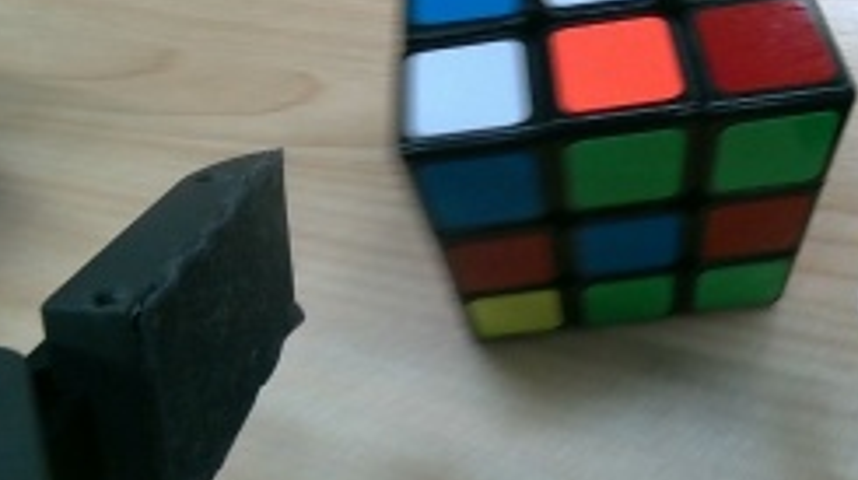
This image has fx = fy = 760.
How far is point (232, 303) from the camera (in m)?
0.075
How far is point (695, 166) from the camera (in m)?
0.098
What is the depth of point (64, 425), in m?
0.061
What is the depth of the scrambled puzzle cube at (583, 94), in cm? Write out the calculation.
True size ≈ 5.3 cm
Edges: (400, 121), (840, 58)
Size in pixels = √((840 - 400)² + (121 - 58)²) = 444 px
Distance from the camera = focal length × true size / size in pixels = 760 × 5.3 / 444 = 9.1 cm
